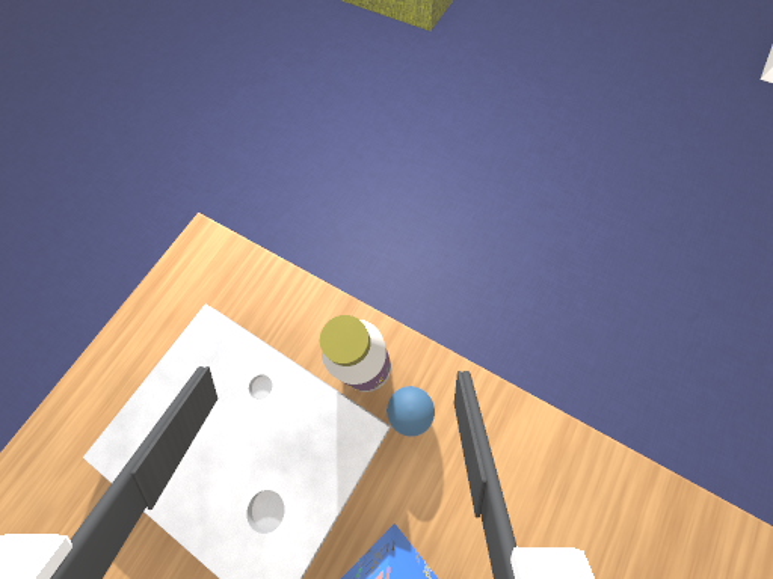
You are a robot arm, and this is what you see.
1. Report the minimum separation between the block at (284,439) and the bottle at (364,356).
about 0.4 inches
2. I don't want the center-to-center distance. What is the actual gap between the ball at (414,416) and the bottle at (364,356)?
about 0.5 inches
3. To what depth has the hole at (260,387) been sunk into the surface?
about 0.3 inches
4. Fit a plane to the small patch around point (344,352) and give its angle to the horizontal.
about 0°
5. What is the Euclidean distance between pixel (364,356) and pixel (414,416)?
about 3.5 inches
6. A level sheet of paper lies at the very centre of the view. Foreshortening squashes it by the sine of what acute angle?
about 70°
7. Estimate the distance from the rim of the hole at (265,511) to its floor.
about 0.4 inches
